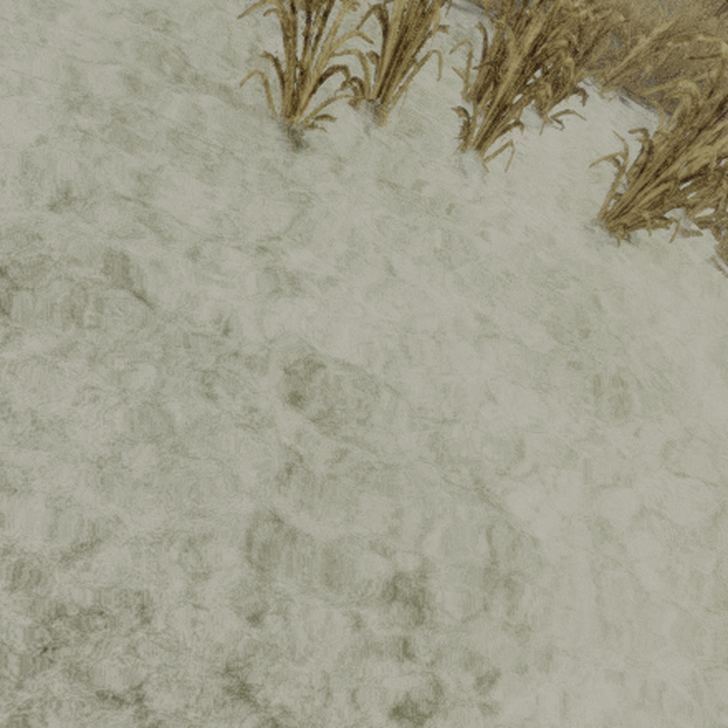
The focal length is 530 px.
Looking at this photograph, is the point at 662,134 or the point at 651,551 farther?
the point at 662,134

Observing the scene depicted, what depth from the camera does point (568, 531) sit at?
344 centimetres

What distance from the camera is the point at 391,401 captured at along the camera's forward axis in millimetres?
3473

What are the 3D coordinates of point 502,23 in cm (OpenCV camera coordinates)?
(100, -238, 397)

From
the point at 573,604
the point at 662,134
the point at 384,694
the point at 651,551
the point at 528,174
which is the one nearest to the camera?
the point at 384,694

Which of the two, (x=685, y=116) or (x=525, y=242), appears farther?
(x=525, y=242)

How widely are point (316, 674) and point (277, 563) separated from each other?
0.58 metres

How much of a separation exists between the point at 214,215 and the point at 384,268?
1208mm

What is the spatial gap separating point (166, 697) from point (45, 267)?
2.33 meters

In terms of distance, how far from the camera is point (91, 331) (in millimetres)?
3034

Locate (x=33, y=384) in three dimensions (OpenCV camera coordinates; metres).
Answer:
(-1.63, 0.12, 2.80)

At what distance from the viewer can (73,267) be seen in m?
3.19

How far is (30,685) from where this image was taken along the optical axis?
2.18 m

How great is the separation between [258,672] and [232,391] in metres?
1.50

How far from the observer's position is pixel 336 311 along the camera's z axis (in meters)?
3.67

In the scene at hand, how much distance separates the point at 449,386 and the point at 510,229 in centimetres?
188

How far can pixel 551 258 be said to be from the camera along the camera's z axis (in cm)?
480

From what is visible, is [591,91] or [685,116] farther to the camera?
[591,91]

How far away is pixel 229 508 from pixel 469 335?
7.10 feet

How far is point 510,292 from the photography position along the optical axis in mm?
4393

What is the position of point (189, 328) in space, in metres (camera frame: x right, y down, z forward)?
(-1.01, -0.19, 3.24)

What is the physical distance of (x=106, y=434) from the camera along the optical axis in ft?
9.15

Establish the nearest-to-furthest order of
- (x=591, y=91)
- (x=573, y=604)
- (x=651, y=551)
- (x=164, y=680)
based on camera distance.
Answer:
(x=164, y=680), (x=573, y=604), (x=651, y=551), (x=591, y=91)
